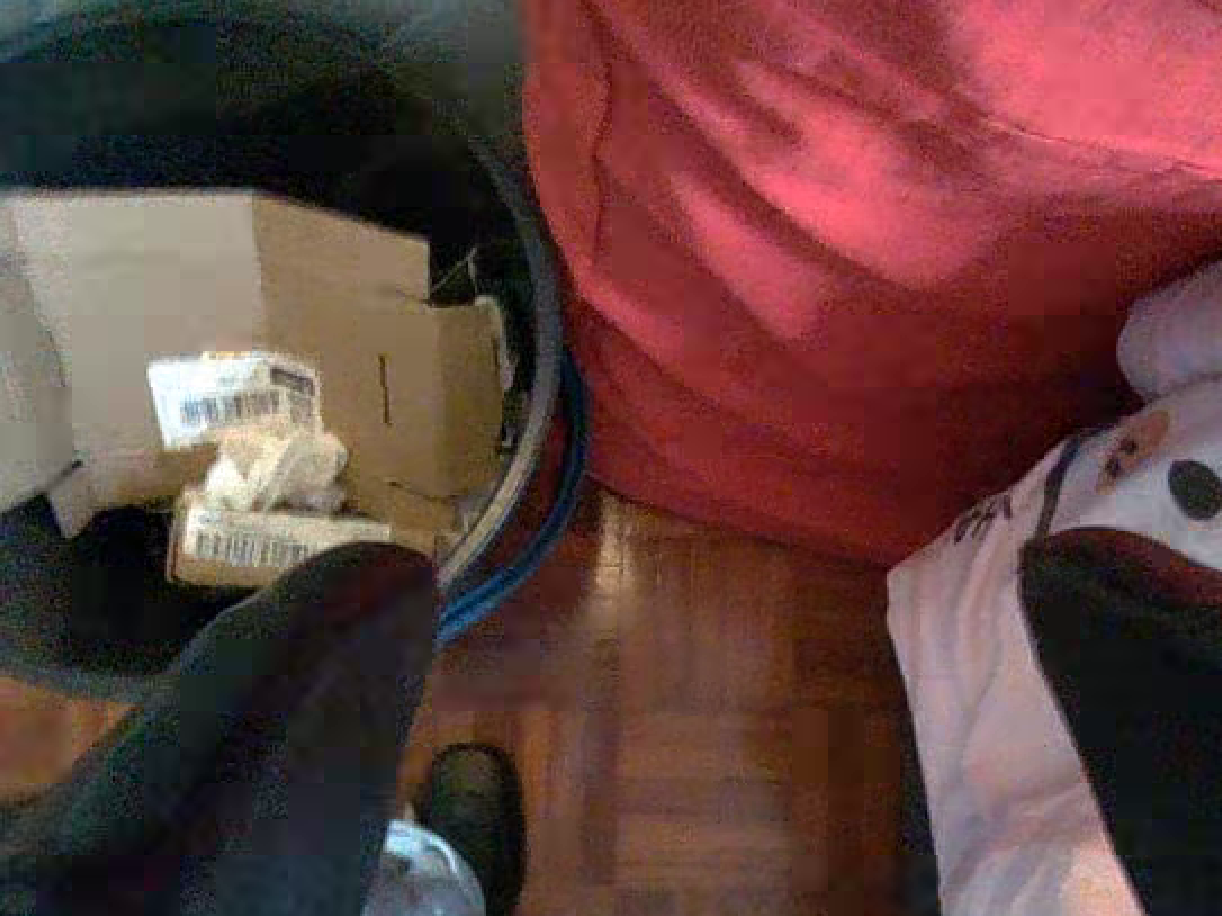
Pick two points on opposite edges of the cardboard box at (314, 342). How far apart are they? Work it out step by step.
Real size ≈ 21.6 cm
Edges: (59, 351), (493, 337)
Size in the image = √((493 - 59)² + (351 - 337)²) = 434 px
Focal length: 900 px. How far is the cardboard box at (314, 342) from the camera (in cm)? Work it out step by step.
Distance from the camera = focal length × real size / size in the image = 900 × 21.6 / 434 = 44.8 cm
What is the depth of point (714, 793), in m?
0.636
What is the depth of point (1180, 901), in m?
0.077
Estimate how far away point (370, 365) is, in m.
0.470
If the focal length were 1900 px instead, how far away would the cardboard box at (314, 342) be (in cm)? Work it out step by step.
Distance from the camera = focal length × real size / size in the image = 1900 × 21.6 / 434 = 94.6 cm
